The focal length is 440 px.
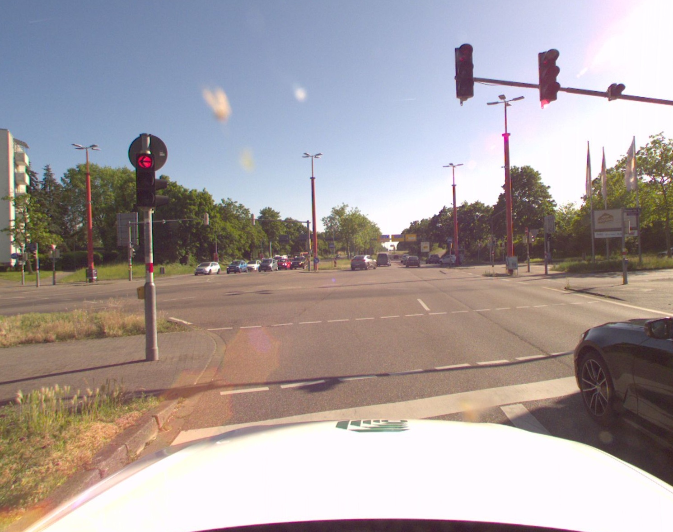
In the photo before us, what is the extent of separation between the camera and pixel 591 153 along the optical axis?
108 feet

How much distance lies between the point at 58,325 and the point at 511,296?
44.2ft

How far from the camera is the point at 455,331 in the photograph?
8.85 meters

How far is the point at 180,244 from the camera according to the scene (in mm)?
69643

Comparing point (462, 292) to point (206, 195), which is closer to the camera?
point (462, 292)

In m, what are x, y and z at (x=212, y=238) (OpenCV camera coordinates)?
(-20.53, -4.51, 74.75)

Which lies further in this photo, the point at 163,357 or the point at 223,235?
the point at 223,235

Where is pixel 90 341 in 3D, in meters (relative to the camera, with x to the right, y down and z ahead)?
(-4.85, 1.48, 9.13)

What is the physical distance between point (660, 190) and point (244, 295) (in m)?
36.7

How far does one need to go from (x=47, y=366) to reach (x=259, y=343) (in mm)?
3172

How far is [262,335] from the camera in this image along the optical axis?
9092 mm

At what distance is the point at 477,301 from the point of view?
46.2ft

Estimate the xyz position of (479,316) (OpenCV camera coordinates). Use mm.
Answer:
(3626, 1250, 10853)

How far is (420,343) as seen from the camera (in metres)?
7.57

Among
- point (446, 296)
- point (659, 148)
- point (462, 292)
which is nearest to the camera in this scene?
point (446, 296)

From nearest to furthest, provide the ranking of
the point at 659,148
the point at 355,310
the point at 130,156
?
the point at 130,156, the point at 355,310, the point at 659,148

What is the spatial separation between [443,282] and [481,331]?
579 inches

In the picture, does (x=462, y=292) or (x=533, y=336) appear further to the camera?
(x=462, y=292)

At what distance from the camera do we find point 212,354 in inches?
292

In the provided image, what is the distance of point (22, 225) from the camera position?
168 ft

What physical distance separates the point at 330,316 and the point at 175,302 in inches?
291

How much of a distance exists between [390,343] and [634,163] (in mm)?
34026

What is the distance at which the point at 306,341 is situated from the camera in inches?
328
